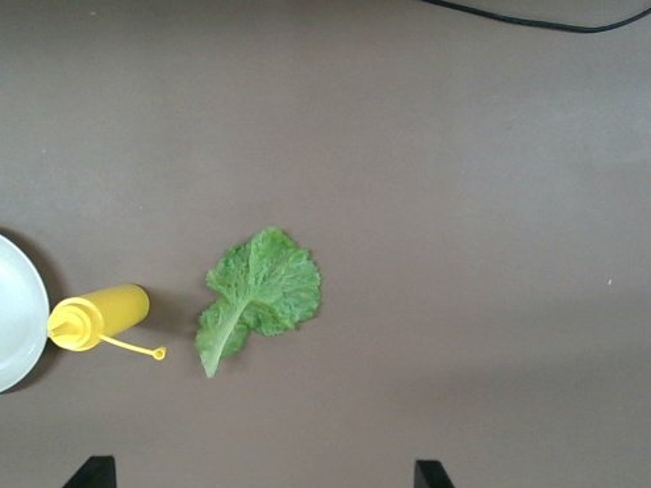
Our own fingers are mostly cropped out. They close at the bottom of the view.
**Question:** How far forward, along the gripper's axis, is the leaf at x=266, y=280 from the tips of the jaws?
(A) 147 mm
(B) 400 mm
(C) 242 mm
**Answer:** B

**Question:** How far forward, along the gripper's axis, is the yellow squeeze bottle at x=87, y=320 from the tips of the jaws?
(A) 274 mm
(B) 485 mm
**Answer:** A

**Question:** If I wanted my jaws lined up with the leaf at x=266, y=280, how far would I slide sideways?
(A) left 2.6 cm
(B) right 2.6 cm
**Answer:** A

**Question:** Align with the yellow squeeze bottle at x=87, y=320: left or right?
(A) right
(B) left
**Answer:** B

